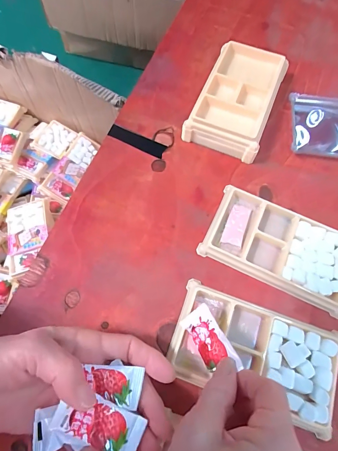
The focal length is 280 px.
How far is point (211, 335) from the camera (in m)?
0.212
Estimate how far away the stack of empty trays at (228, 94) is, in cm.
31.7
